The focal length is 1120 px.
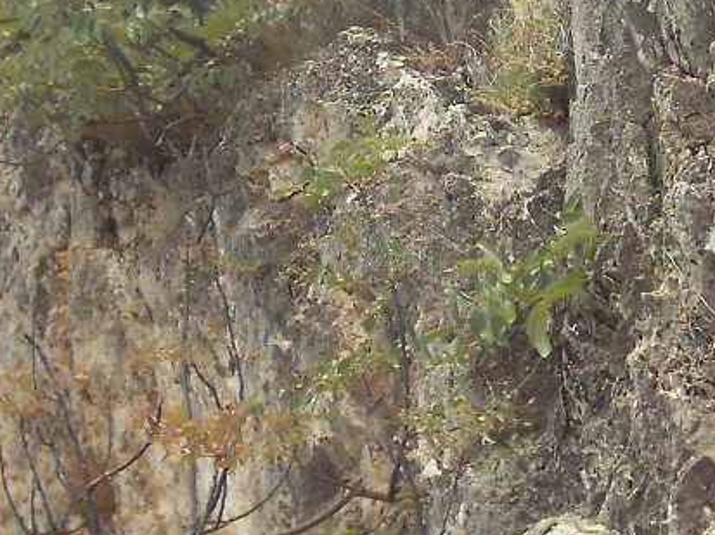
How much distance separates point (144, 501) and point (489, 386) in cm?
258

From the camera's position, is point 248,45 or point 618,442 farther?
point 248,45

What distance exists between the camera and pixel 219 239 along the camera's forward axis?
486 centimetres

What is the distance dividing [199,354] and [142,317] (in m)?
0.59

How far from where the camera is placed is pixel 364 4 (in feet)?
15.1

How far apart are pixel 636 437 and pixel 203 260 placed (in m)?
2.45

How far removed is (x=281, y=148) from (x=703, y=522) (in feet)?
8.53

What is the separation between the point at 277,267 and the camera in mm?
4524

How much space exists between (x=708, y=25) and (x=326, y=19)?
2331 mm

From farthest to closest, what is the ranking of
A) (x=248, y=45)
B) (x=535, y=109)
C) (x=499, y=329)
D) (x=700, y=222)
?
(x=248, y=45), (x=535, y=109), (x=499, y=329), (x=700, y=222)

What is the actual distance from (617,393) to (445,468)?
70 centimetres

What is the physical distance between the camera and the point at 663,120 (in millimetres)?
2755

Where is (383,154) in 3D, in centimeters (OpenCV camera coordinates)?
(9, -37, 368)

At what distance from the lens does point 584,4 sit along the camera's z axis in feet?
10.1

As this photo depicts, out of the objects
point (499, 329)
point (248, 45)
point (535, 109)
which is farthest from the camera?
point (248, 45)

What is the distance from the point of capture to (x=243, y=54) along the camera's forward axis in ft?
16.4

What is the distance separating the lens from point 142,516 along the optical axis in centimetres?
535

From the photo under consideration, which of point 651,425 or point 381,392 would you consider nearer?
point 651,425

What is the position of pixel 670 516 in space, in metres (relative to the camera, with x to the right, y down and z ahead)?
(0.72, 0.57, 2.62)

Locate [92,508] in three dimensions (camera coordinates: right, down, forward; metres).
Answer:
(-0.57, 0.51, 2.45)

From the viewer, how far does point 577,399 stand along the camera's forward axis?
10.1 ft

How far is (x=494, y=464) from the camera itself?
3230 mm

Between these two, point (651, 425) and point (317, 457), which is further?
point (317, 457)
